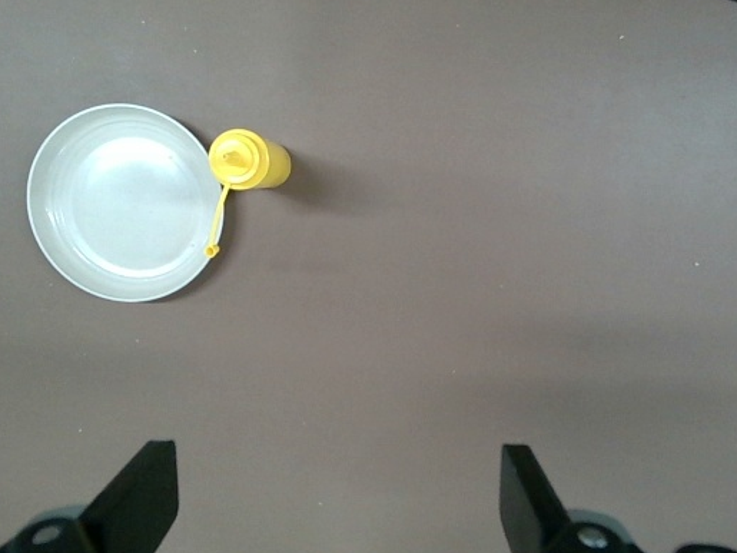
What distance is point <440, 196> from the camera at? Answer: 565 mm
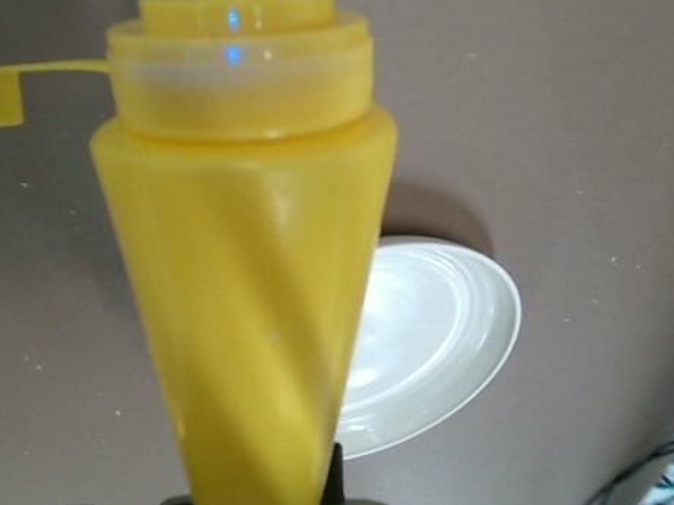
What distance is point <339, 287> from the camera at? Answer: 123 mm
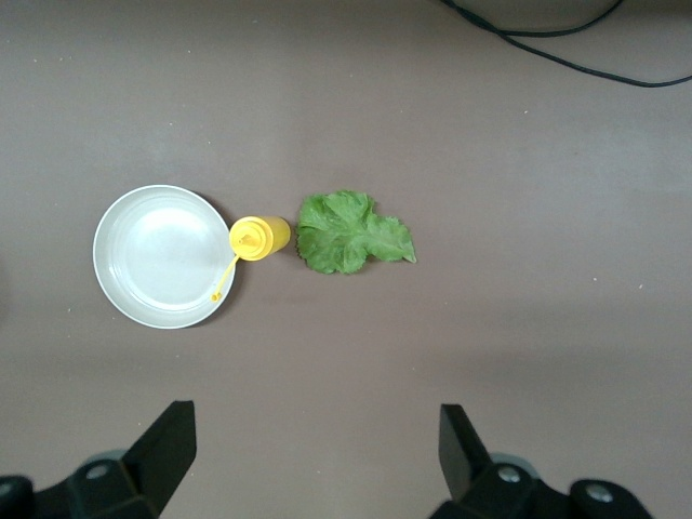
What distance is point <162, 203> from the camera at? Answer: 575 mm
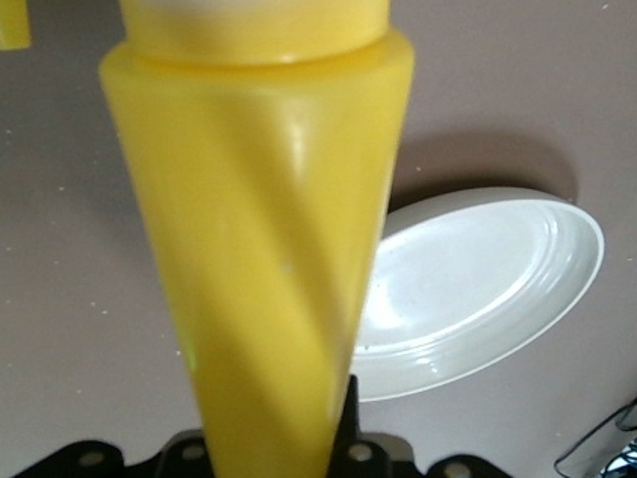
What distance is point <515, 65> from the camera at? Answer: 239 mm
